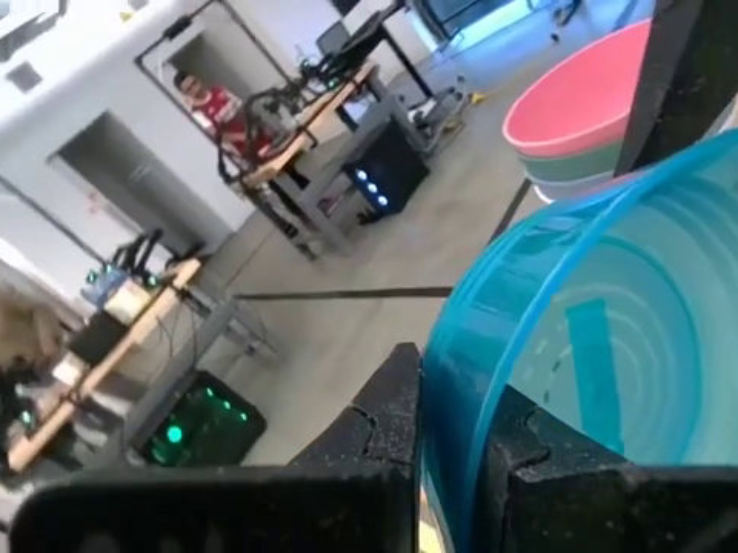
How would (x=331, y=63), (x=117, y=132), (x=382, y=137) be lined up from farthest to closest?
(x=117, y=132), (x=331, y=63), (x=382, y=137)

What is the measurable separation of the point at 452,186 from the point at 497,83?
147.4cm

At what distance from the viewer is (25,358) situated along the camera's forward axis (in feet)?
9.77

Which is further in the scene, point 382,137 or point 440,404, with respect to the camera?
point 382,137

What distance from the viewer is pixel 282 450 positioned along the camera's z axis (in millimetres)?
2523

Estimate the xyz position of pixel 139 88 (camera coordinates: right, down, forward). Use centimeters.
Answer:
(-220.5, -180.8, 482.9)

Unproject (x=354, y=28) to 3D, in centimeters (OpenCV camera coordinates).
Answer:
(-13.4, -230.0, 462.2)

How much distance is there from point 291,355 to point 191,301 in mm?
725

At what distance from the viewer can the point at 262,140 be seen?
3564mm

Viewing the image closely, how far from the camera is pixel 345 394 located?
2.54 m

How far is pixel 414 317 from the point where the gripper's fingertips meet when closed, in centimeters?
255.7

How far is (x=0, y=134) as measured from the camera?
430.6 centimetres

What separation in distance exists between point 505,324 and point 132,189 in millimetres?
5539

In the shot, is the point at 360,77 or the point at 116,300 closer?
the point at 116,300

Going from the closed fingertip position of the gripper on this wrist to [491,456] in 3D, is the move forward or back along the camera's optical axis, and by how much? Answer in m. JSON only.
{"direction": "back", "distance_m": 0.044}

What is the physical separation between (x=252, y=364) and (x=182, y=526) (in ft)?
11.90

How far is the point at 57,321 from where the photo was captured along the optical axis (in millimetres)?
3089

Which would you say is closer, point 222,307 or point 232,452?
point 232,452

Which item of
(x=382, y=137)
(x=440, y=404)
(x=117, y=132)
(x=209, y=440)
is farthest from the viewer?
(x=117, y=132)

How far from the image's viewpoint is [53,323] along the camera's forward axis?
3074mm

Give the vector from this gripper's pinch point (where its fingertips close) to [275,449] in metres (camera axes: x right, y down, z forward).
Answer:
(-0.491, 0.871, 2.457)

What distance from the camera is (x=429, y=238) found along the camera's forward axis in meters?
3.22

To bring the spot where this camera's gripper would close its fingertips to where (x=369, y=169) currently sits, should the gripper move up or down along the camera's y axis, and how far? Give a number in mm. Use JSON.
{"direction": "up", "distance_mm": 806}

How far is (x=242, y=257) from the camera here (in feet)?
17.92

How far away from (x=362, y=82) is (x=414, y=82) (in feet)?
3.81

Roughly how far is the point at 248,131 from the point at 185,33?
1450 mm

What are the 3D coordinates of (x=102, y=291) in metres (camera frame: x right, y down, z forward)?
(-1.426, 0.079, 2.689)
